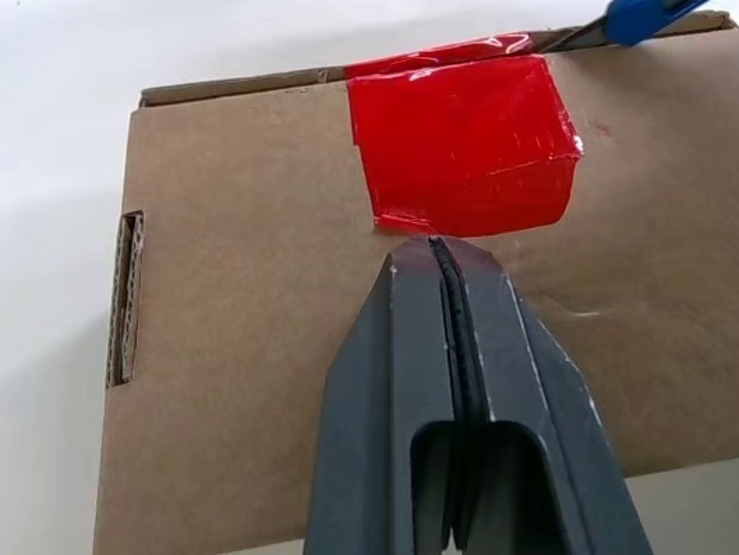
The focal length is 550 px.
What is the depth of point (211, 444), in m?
0.09
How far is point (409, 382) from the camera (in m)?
0.06
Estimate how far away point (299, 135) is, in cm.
12.2
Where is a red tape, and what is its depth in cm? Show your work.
Position in the image: (462, 145)
Edges: (363, 163), (576, 136)
Size in pixels = √((576 − 363)² + (163 − 136)²) = 215 px
Physical size ≈ 4.8 cm
Depth = focal length × physical size ÷ size in pixels = 550 × 4.8 ÷ 215 = 12.3 cm
